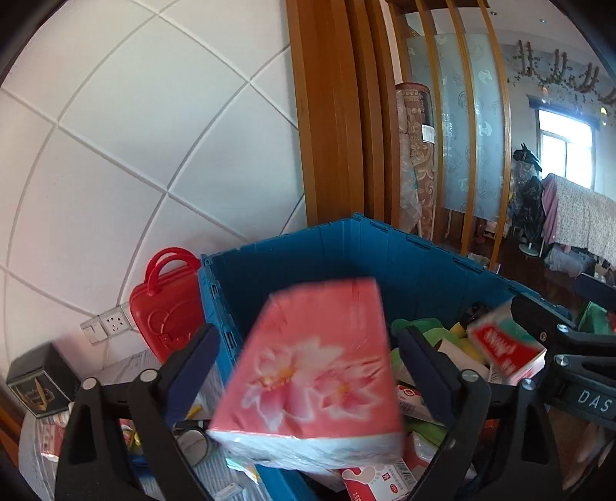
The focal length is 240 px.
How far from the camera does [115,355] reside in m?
0.534

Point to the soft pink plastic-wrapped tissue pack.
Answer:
(316,370)

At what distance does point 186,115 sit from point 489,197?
149.2 cm

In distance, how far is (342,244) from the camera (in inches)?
24.57

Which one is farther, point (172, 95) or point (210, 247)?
point (210, 247)

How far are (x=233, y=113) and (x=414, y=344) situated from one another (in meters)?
0.740

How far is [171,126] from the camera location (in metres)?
0.490

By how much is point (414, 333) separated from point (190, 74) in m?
0.763

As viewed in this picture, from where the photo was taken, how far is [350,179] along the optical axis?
0.777m

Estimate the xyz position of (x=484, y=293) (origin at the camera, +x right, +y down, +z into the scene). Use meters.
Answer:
(0.300, 0.054, 0.315)

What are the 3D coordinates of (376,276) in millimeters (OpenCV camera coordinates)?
(172, 38, 566)

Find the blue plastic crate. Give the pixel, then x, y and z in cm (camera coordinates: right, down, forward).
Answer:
(347, 254), at (11.0, -1.7, 63.8)

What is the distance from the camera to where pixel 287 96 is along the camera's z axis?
671 millimetres

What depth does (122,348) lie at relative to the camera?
55.0cm

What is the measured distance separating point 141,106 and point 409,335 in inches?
28.55

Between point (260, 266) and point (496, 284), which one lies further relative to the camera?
point (260, 266)

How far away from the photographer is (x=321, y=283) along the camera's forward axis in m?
0.626

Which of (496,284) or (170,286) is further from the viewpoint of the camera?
(170,286)

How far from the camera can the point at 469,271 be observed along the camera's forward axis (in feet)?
1.107
